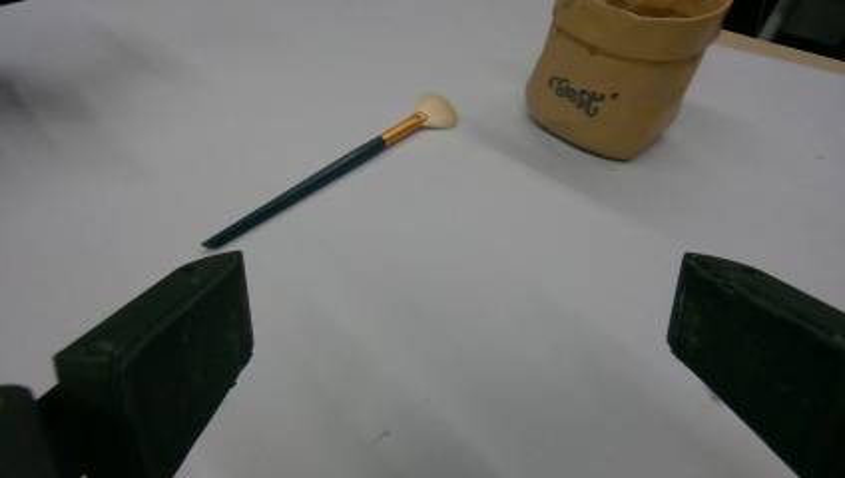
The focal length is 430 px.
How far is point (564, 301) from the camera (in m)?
0.176
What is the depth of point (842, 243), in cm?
19.4
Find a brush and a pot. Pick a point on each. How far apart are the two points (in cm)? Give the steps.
Brush: pixel (319, 180), depth ≈ 22.4 cm
Pot: pixel (624, 80), depth ≈ 20.6 cm
Gap across the image ≈ 15.6 cm
Depth gap = 22.4 - 20.6 = 1.8 cm
Distance = sqrt(gap across the image^2 + depth gap^2) = sqrt(15.6^2 + 1.8^2) = 15.7 cm
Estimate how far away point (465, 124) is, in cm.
26.5
